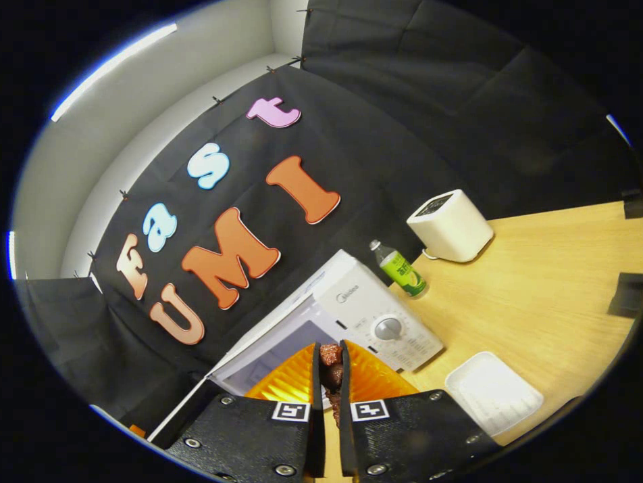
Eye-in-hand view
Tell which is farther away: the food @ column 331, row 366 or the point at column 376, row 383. the food @ column 331, row 366
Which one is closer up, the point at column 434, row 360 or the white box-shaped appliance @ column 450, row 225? the point at column 434, row 360
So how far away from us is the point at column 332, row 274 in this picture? 309 mm
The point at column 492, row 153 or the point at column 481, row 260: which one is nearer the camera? the point at column 481, row 260
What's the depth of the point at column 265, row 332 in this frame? 309 mm
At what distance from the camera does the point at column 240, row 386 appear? 314 mm
